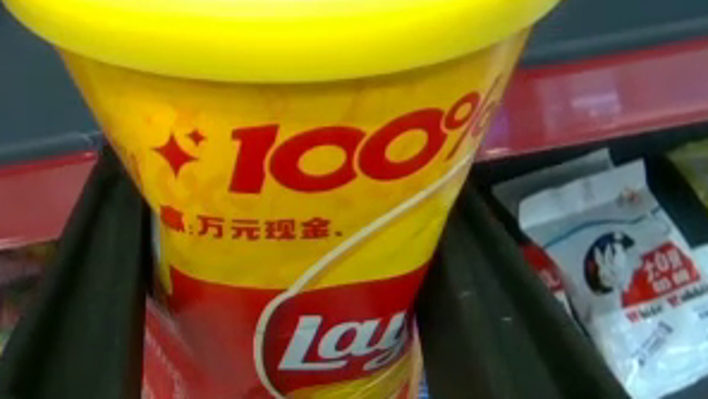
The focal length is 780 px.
In terms of distance from the camera, does the point at 493,342 exceed the point at 5,316?
no

Guess how far the point at 424,142 is from the lens. Use inches.
3.1 in

Determine whether the yellow-lidded chip can at pixel 288,99 or the point at 230,285 is closer to the camera.
the yellow-lidded chip can at pixel 288,99

The point at 400,113 — depth (inches)?
2.9 in

